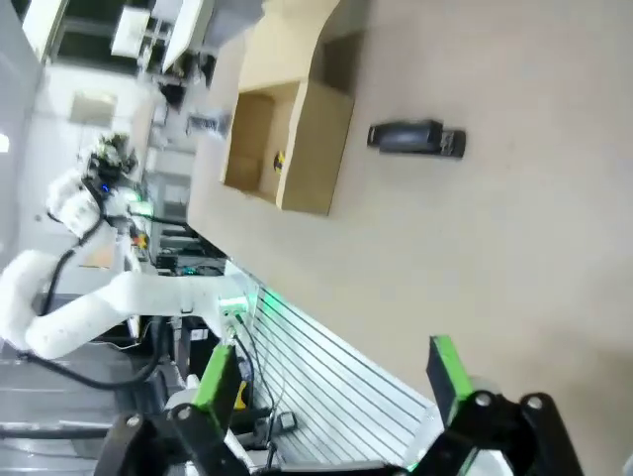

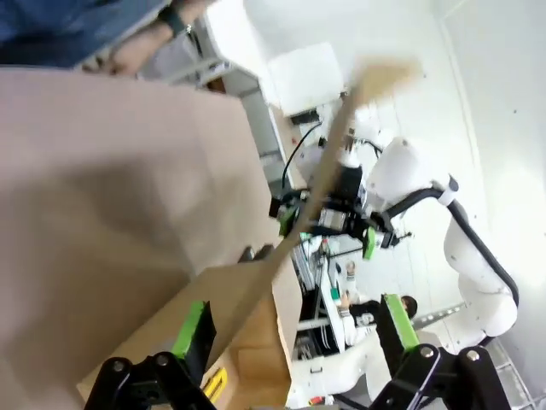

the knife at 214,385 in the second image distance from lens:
0.33 m
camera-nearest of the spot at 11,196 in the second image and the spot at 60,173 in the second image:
the spot at 11,196 in the second image
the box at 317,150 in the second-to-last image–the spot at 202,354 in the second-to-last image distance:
2.22 m
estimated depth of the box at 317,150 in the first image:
0.48 m
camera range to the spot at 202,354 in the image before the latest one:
2.35 m
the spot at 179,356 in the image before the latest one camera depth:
2.46 m
